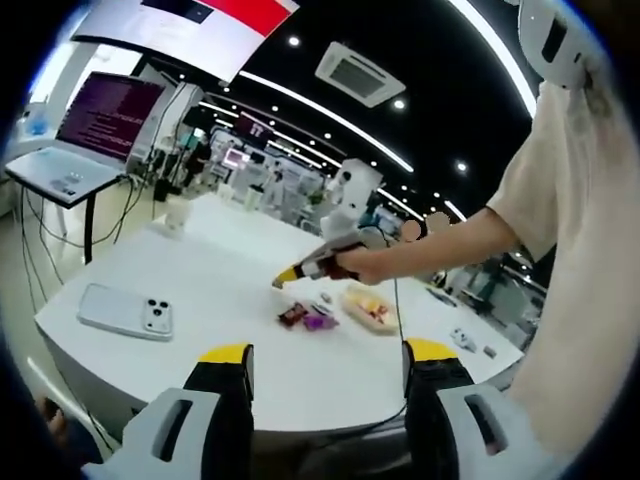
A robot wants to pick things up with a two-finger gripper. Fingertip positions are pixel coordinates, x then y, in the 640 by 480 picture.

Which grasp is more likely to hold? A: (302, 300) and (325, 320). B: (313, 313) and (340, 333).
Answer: B

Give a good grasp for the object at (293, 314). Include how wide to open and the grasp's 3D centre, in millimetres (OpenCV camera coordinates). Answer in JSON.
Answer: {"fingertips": [[291, 304], [317, 330]], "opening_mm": 87, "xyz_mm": [-42, 153, 426]}

